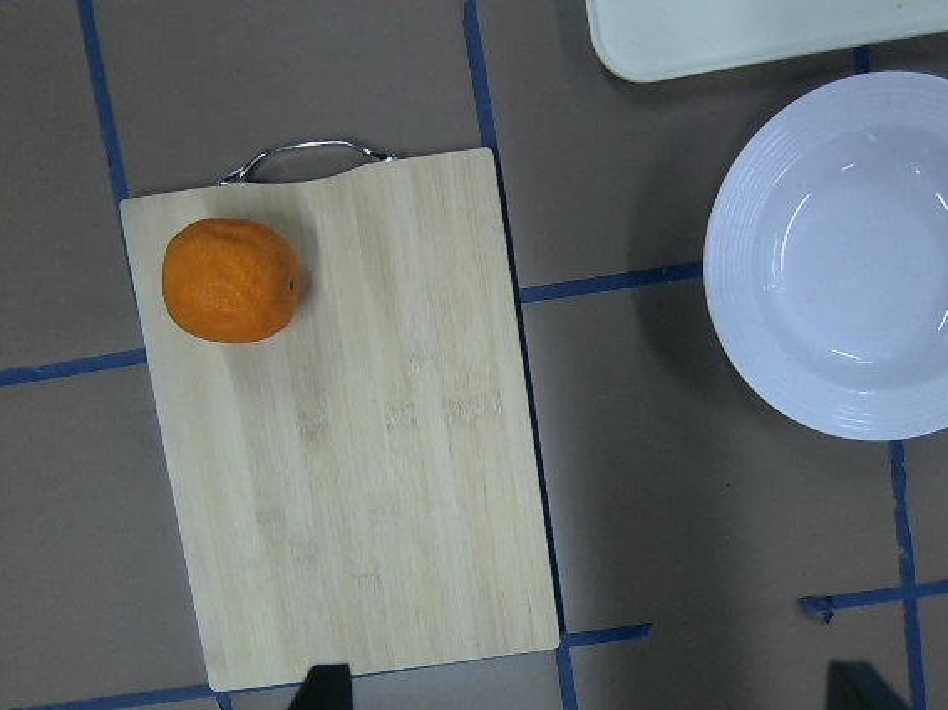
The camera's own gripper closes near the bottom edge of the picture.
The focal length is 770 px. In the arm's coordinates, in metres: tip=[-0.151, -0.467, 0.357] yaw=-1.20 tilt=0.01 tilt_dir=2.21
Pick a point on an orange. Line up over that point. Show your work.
Orange: at (233, 277)
Spot straight below the gripper: (547, 431)
Offset right in the picture ≈ -0.177 m
Offset up in the picture ≈ 0.101 m
Picture right, in the arm's axes = (cos(yaw), sin(yaw)) = (cos(-1.20), sin(-1.20)) = (0.362, -0.932)
Picture up, in the arm's axes = (-sin(yaw), cos(yaw)) = (0.932, 0.362)
Move = offset right × picture right + offset up × picture up = -0.177 × (0.362, -0.932) + 0.101 × (0.932, 0.362) = (0.030, 0.202) m
Target = tip + move = (-0.151, -0.467) + (0.030, 0.202) = (-0.121, -0.265) m
Distance to move = √(0.030² + 0.202²) = 0.204 m
Already lined up (within 0.02 m)? 0.204 ≥ 0.02, so no
